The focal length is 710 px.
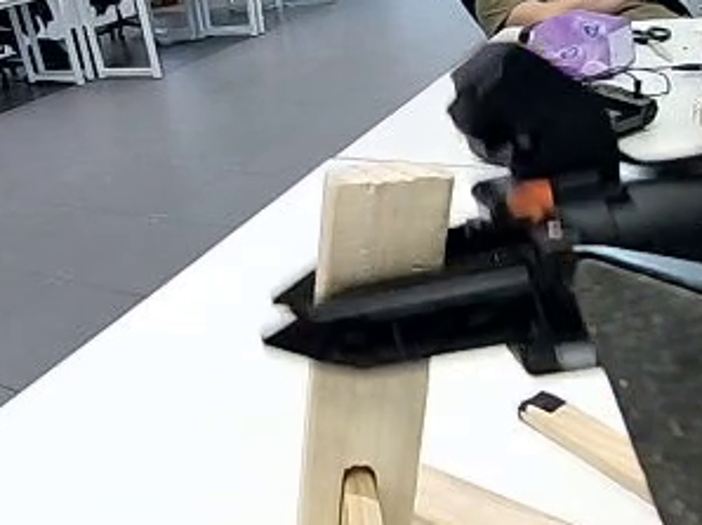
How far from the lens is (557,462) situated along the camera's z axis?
393 mm

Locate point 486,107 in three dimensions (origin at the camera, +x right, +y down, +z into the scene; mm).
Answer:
(46, -53, 250)

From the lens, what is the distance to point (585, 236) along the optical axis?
0.21 m

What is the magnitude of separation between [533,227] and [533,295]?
0.079ft

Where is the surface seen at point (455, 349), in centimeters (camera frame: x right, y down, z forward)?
(2.8, 2.4, 20.0)

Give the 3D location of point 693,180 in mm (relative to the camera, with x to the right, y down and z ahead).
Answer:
(103, -25, 229)

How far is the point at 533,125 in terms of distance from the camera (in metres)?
0.24

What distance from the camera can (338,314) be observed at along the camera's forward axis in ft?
0.64

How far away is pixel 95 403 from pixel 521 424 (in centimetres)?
28.2

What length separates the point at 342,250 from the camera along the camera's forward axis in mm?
198

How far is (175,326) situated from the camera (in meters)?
0.56

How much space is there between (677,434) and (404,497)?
14.9cm

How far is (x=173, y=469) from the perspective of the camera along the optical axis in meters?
0.42

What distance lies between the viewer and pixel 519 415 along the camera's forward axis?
16.82 inches

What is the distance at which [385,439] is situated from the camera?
209 mm
